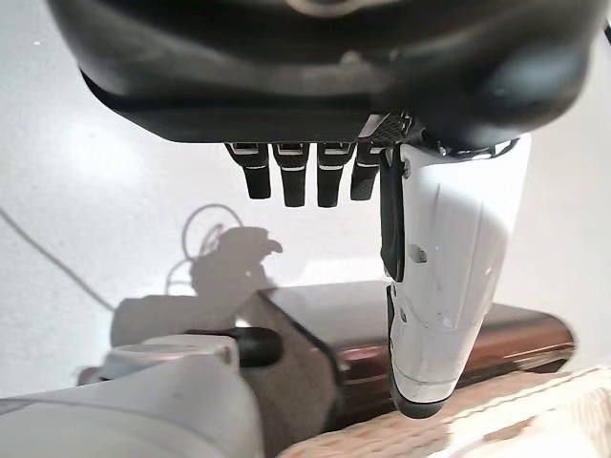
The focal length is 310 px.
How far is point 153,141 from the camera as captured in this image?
392 millimetres

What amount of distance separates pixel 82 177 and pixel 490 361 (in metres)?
0.449

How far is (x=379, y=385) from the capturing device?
0.201 meters

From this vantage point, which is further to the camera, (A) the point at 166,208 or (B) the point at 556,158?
(B) the point at 556,158

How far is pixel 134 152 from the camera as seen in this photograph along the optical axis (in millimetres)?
383

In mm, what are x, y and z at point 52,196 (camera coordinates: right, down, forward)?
(-299, -32, 353)

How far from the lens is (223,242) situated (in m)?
0.388

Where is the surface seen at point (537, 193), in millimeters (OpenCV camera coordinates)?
(398, -55, 548)

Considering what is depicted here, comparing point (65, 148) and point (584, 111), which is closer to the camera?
point (65, 148)

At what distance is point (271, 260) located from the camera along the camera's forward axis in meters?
0.400

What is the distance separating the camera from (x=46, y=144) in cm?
36.0

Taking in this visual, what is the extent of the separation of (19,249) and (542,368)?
0.517m

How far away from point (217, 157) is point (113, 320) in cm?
22.7

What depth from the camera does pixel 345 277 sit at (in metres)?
0.420

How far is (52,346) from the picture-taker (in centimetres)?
33.0

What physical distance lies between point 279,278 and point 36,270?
0.269m

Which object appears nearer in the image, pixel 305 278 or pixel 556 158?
pixel 305 278
